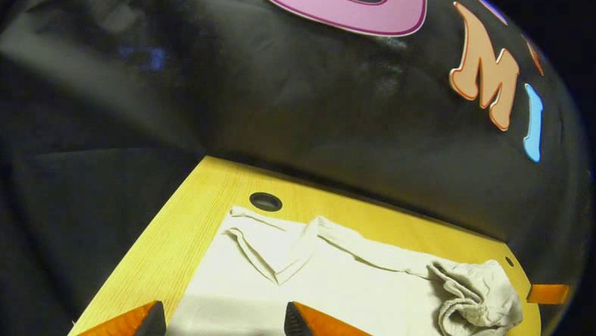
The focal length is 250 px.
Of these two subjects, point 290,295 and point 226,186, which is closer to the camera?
point 290,295

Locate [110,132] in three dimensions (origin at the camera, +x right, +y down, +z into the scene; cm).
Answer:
(-32.2, -8.9, 33.3)

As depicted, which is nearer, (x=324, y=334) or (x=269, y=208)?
(x=324, y=334)

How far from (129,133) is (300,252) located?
1.225 ft

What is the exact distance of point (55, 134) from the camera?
0.818 ft

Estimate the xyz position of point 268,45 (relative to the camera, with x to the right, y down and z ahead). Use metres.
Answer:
(-0.031, -0.224, 0.345)

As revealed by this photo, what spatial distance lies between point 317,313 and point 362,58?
1.304ft

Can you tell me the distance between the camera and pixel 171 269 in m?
0.196

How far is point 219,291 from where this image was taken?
0.191 meters

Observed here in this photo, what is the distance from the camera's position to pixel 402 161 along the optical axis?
465 mm

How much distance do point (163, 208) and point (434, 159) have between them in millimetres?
512

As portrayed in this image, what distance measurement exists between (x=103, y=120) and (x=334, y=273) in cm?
45.4

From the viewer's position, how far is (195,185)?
35.6cm

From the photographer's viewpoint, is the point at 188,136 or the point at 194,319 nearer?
the point at 194,319

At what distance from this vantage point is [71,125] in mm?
270

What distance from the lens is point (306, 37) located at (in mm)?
339

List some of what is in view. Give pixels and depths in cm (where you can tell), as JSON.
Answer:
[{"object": "table", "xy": [265, 201], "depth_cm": 37.7}, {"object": "trousers", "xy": [351, 293], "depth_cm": 23.9}, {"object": "cuffs", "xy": [276, 248], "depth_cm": 27.2}, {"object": "bunched waist", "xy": [472, 301]}]

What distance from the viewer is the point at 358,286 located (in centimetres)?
25.4
